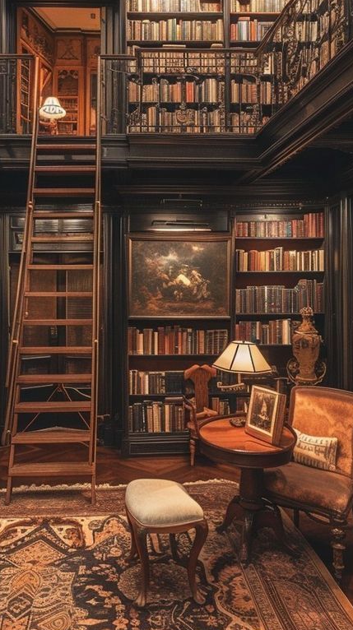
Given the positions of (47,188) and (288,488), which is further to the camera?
(47,188)

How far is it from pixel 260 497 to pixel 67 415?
286cm

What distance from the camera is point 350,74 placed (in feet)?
9.09

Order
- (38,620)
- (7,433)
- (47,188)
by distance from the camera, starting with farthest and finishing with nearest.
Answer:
(47,188)
(7,433)
(38,620)

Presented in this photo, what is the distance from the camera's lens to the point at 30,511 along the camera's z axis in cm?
335

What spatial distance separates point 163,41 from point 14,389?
3977 mm

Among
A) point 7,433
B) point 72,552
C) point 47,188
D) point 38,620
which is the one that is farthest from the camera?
point 47,188

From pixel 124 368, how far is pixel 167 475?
1.10m

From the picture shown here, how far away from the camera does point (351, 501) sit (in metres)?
2.78

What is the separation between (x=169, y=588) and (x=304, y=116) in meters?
3.16

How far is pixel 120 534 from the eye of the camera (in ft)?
10.1

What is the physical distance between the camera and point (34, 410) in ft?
11.2

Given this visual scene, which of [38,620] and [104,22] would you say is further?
[104,22]

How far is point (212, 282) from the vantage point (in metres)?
4.84

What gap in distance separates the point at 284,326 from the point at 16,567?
333 centimetres

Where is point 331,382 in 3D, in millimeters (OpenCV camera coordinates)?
(1548, 650, 4932)

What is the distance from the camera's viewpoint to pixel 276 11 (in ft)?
16.1

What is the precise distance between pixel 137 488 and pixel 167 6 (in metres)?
4.93

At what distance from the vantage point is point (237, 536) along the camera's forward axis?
3.12 metres

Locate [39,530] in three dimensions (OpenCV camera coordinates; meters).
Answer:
(-0.92, 1.41, 3.10)

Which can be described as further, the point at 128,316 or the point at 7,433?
the point at 128,316

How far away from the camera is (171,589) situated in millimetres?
2590

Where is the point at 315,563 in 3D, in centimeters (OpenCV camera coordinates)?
(78, 141, 288)
